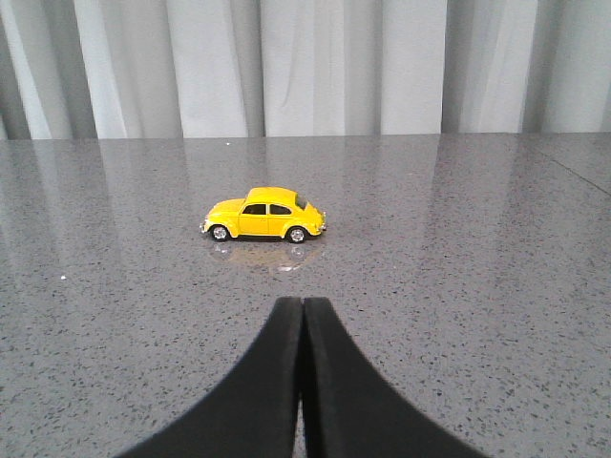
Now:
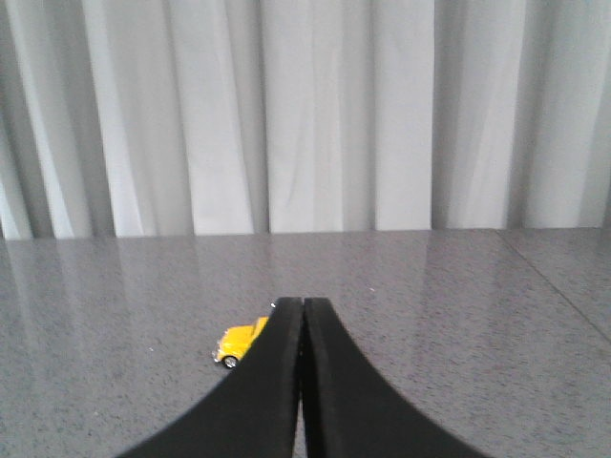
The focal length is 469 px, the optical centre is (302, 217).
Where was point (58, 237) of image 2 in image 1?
[34, 137]
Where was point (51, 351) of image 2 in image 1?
[16, 227]
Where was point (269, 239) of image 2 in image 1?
[265, 140]
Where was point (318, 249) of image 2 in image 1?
[318, 149]
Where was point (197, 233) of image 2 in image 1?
[186, 136]
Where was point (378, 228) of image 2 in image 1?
[384, 132]
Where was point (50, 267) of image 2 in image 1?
[23, 161]
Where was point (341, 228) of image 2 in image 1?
[343, 132]
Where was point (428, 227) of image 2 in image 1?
[438, 131]
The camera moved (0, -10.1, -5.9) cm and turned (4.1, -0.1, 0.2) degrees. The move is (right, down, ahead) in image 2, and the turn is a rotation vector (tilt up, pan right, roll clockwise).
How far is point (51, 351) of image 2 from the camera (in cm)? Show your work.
Match in image 1: (16, 227)
Lens distortion: small
Without the rotation = (16, 227) rotated by (-4.1, 0.1, -0.2) degrees = (16, 262)
Parallax in y = 262 - 351 = -89 px
Pixels from centre = 262 - 217 = 45 px
Depth = (focal length * move down - pixels from centre * move ahead) / parallax = (469 * (-10.1) - 45 * (-5.9)) / (-89) = (-4736.9 - (-265.5)) / (-89) = -4471.4 / (-89) = 50.2 cm
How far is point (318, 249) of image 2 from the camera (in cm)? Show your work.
Match in image 1: (318, 149)
Lens distortion: small
Without the rotation = (318, 149) rotated by (-4.1, 0.1, -0.2) degrees = (319, 183)
Parallax in y = 183 - 249 = -66 px
Pixels from centre = 183 - 217 = -34 px
Depth = (focal length * move down - pixels from centre * move ahead) / parallax = (469 * (-10.1) - (-34) * (-5.9)) / (-66) = (-4736.9 - 200.6) / (-66) = -4937.5 / (-66) = 74.8 cm
